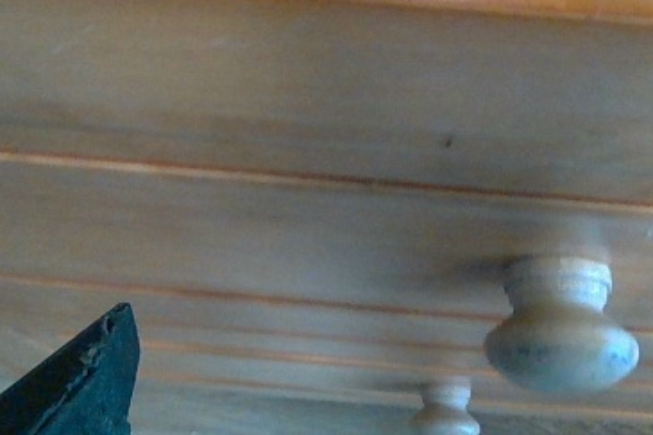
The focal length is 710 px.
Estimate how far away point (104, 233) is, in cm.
11.4
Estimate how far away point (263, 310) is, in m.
0.158
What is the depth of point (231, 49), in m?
0.066
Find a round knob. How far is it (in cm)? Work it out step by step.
Position in the image: (559, 346)
Opposite edges: (561, 258), (561, 394)
Size in the image = 394 − 258 = 136 px
Real size ≈ 2.1 cm
Distance from the camera = focal length × real size ÷ size in the image = 710 × 2.1 ÷ 136 = 11.0 cm
